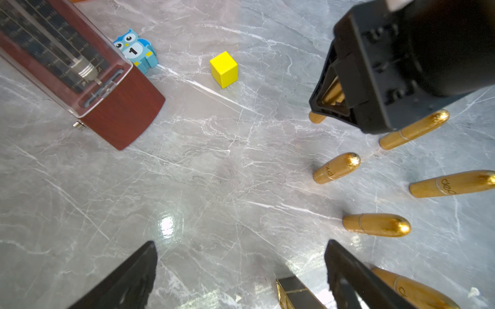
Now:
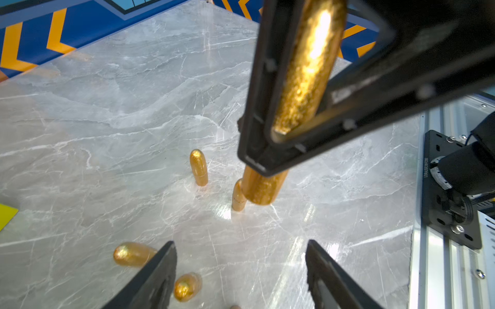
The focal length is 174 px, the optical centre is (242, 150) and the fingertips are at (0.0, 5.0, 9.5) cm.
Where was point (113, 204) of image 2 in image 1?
[300, 115]
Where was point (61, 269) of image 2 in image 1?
[256, 139]
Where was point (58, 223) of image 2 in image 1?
[260, 105]
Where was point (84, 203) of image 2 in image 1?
[279, 101]
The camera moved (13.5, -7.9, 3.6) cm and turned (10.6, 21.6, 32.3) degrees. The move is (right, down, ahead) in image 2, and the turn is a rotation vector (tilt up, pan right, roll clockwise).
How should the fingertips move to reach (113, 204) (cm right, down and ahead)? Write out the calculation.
In image 1: (300, 115)
Lens distortion: small
Without the rotation = (300, 115) rotated by (-10.6, -21.6, -32.3) degrees = (218, 141)
Shift in x = 218 − 113 = 105 px
Pixels from centre = 218 − 242 = -24 px
Depth = (focal length × move right − pixels from centre × move ahead) / shift = (174 × 13.5 − (-24) × 3.6) / 105 = (2349 − (-86.4)) / 105 = 2435.4 / 105 = 23.2 cm
Right of the camera ≈ -17.2 cm
Down from the camera ≈ 6.7 cm
Offset = (right, down, depth) − fingertips = (-17.2, 6.7, 23.2) − (0.0, 5.0, 9.5) = (-17.2, 1.7, 13.7) cm
Between the fingers? no
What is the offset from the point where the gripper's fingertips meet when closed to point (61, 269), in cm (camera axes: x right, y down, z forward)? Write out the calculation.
In image 1: (256, 139)
Lens distortion: small
Without the rotation = (256, 139) rotated by (-10.6, -21.6, -32.3) degrees = (193, 183)
Shift in x = 193 − 61 = 132 px
Pixels from centre = 193 − 242 = -49 px
Depth = (focal length × move right − pixels from centre × move ahead) / shift = (174 × 13.5 − (-49) × 3.6) / 132 = (2349 − (-176.4)) / 132 = 2525.4 / 132 = 19.1 cm
Right of the camera ≈ -19.9 cm
Down from the camera ≈ 12.3 cm
Offset = (right, down, depth) − fingertips = (-19.9, 12.3, 19.1) − (0.0, 5.0, 9.5) = (-19.9, 7.3, 9.6) cm
Between the fingers? no
